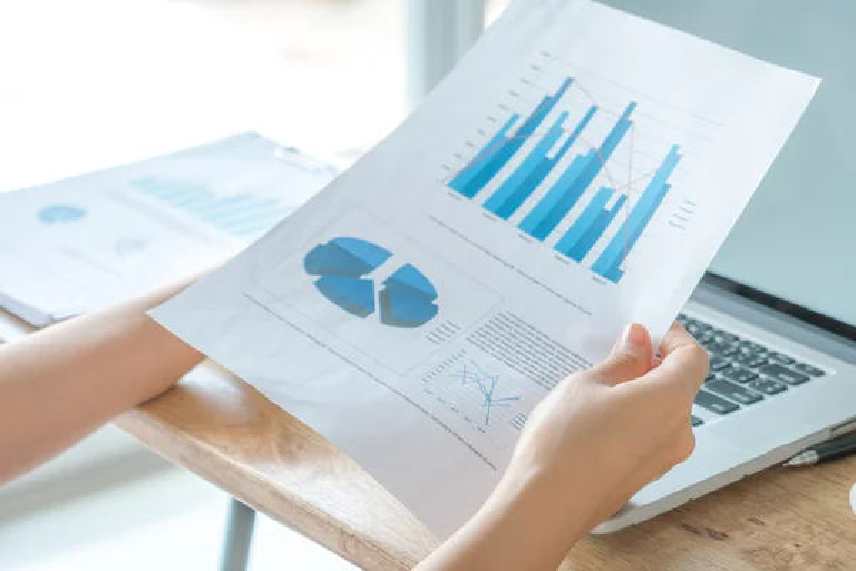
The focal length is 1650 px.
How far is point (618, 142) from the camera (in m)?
1.037
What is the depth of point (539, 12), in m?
1.100
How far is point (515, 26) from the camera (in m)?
1.105
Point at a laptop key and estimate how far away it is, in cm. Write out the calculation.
Position in the image: (734, 391)
Endpoints: (706, 384), (762, 398)
Span in the image = sqrt((762 - 706)^2 + (398 - 384)^2) = 58 px
True span: about 3.8 cm
Distance = focal length * true span / span in the image = 1650 * 3.8 / 58 = 108.1 cm
